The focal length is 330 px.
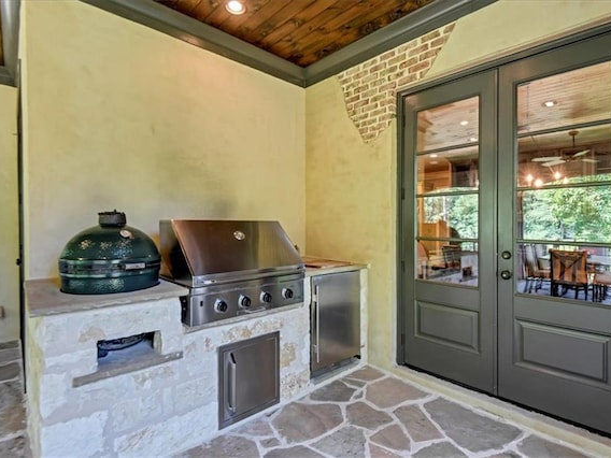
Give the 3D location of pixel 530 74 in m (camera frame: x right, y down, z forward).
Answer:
(1.58, -1.08, 2.34)

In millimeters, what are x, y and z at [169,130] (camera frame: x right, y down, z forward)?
(-1169, -845, 2881)

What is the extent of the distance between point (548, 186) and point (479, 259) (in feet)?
2.27

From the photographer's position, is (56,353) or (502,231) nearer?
(56,353)

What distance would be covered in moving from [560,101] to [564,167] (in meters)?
0.44

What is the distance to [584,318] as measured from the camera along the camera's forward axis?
2.14 m

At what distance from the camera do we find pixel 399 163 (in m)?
3.08

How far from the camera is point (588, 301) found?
2.14 metres

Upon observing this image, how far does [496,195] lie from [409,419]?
176 centimetres

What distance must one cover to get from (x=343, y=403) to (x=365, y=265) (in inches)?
48.8

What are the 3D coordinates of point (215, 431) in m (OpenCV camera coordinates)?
(-0.59, 1.32, 2.18)

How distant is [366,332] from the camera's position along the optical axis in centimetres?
330

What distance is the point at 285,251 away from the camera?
2.70 m

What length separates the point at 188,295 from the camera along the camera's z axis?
2.06 metres

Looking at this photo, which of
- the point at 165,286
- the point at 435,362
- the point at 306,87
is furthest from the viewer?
the point at 306,87

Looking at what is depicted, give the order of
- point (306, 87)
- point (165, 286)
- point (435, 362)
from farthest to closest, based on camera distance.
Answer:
point (306, 87)
point (435, 362)
point (165, 286)

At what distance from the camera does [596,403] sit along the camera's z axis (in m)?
2.09

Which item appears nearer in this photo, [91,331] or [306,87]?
[91,331]

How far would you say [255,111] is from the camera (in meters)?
3.52

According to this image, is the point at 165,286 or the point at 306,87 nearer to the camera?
the point at 165,286

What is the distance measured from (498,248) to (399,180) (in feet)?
3.33

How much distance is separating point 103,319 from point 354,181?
2.48 m

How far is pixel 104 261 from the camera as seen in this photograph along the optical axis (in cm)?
189
